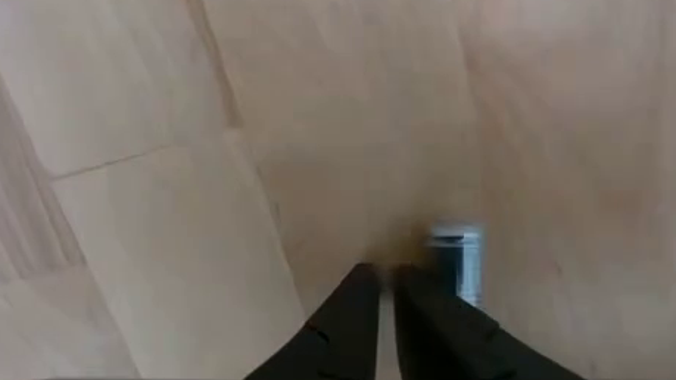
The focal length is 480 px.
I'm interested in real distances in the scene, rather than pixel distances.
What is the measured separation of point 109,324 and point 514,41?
9.5 cm

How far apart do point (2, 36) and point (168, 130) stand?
3.1 cm

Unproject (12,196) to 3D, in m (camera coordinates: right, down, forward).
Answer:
(-0.064, 0.001, 0.094)

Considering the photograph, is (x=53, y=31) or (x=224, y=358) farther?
(x=224, y=358)

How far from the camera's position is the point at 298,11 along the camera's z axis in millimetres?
76

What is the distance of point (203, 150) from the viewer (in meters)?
0.085

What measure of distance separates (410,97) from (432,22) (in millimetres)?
12

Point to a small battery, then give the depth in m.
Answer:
(454, 261), 0.091 m

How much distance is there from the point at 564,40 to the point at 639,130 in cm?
2.3

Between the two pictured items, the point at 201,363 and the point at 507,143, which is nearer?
the point at 507,143

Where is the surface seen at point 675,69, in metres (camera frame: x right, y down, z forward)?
(0.057, -0.020, 0.080)

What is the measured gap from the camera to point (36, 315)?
3.94 inches

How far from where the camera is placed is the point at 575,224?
0.090 m

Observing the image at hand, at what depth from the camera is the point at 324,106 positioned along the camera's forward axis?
0.081 meters

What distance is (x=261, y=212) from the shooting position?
8.8 centimetres

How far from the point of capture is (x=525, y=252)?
0.299 feet

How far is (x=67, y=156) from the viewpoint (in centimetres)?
8.7
